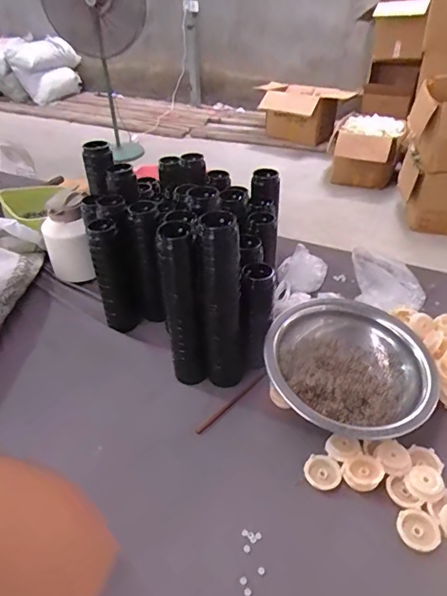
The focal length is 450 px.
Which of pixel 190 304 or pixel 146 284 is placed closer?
pixel 190 304

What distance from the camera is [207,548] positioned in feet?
2.18

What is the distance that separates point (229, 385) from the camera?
3.033ft

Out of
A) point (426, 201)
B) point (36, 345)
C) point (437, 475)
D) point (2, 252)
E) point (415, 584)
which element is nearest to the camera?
point (415, 584)

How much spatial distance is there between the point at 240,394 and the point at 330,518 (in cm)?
28.8

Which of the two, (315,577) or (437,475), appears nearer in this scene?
(315,577)

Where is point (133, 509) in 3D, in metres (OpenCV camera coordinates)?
(-0.142, 0.335, 0.711)

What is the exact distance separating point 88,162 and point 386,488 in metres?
0.90

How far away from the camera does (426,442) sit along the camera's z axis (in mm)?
790

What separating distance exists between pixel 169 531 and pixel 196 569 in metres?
0.07

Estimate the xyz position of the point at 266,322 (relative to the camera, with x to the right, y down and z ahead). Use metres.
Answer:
(0.084, 0.048, 0.878)

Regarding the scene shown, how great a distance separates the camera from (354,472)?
73.2cm

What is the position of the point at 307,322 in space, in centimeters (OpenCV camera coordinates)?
(16.7, 4.9, 89.4)

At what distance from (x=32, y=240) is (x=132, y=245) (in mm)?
489

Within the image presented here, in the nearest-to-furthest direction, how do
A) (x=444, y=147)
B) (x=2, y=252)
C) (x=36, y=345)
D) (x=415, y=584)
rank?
(x=415, y=584) → (x=36, y=345) → (x=2, y=252) → (x=444, y=147)

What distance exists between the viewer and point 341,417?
2.503ft

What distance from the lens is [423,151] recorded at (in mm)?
2453

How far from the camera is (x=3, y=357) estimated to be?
96.5 centimetres

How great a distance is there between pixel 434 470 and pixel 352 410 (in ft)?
0.51

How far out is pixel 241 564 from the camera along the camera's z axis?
646 millimetres

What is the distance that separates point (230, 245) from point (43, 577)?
1.889 ft

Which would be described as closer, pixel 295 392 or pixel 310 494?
pixel 310 494

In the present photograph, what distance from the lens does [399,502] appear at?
2.295 feet
